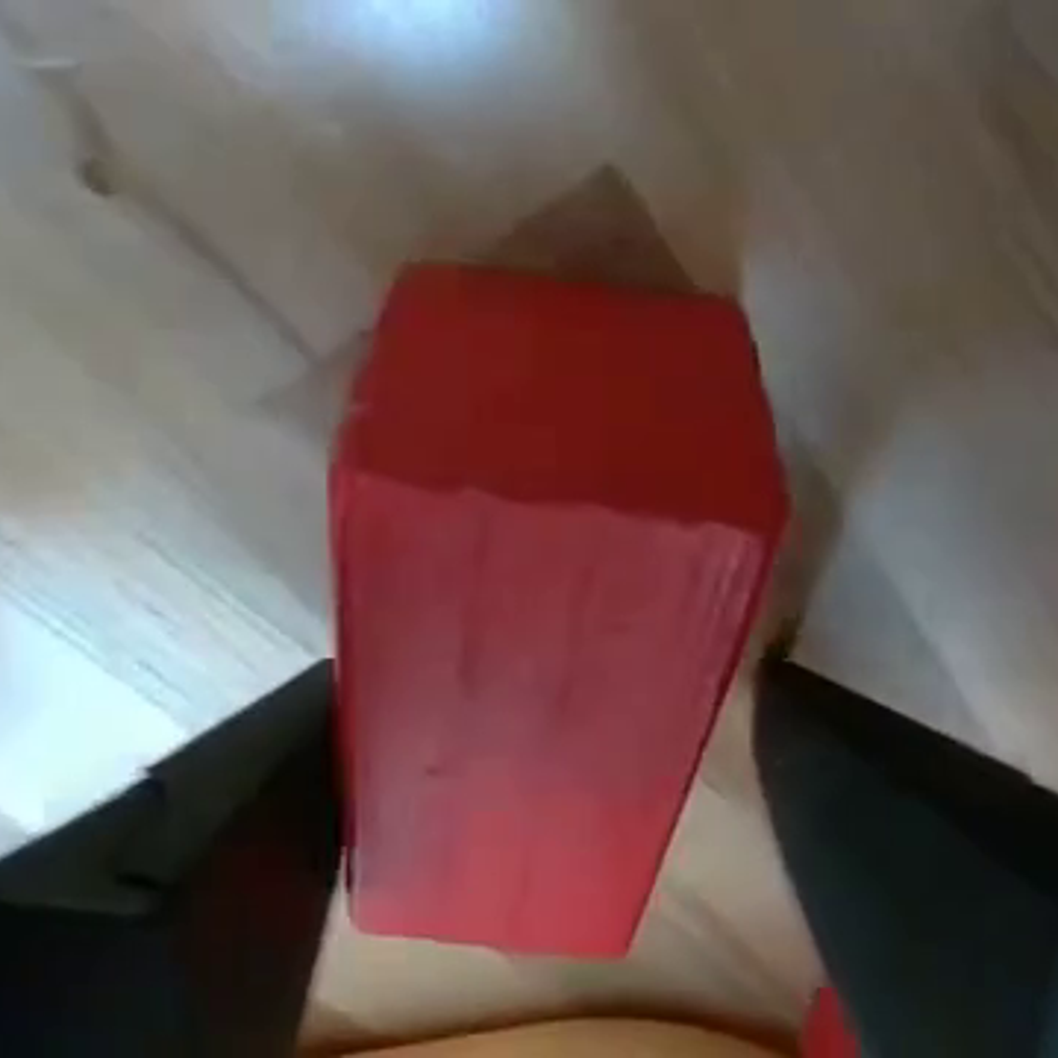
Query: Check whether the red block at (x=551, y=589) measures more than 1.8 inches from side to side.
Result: No.
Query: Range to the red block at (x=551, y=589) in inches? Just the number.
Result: 2.8
